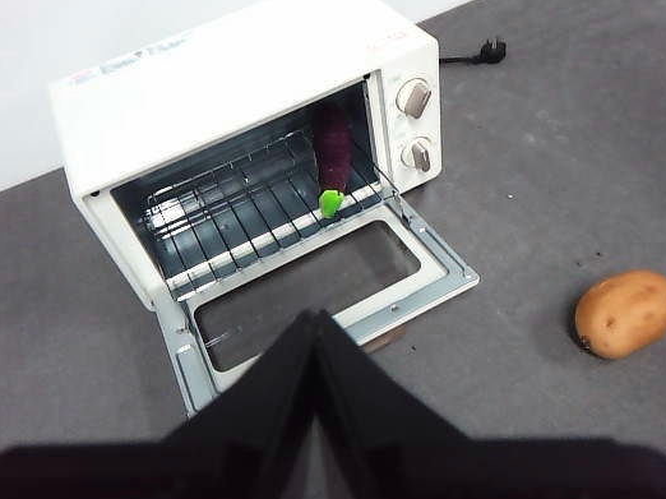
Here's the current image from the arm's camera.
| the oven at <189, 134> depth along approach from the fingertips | 40cm |
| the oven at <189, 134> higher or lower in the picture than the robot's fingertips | higher |
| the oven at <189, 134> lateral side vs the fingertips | left |
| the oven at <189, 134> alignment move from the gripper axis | left: 11cm, down: 4cm |
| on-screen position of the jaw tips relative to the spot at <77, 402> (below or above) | above |
